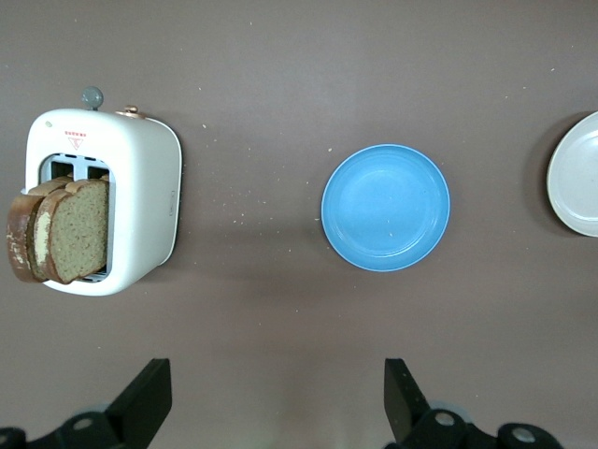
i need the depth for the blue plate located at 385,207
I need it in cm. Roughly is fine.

58 cm

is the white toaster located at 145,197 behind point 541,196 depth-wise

no

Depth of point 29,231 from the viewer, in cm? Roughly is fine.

36 cm

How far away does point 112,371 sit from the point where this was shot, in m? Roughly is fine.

0.65 m

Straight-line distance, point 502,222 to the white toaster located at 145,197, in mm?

540 mm

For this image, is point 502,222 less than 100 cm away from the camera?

yes

